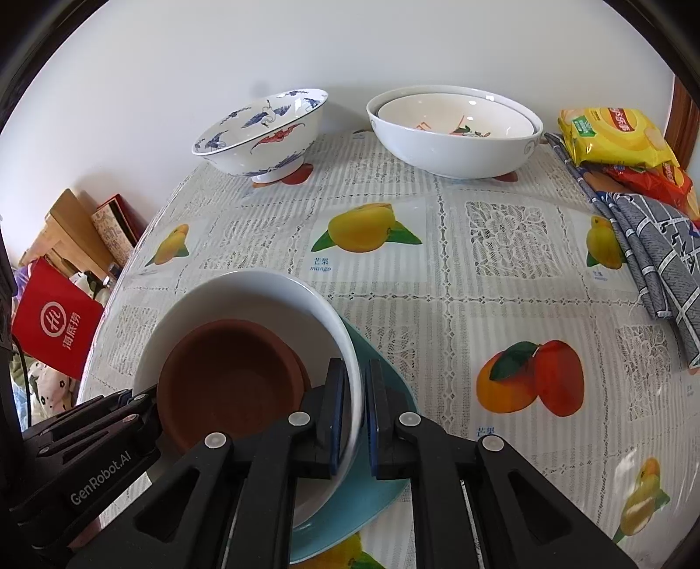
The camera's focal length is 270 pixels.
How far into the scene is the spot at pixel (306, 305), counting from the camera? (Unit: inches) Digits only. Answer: 4.6
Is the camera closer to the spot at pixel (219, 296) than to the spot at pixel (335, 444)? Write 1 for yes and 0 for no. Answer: 0
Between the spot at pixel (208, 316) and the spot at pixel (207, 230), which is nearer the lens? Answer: spot at pixel (208, 316)
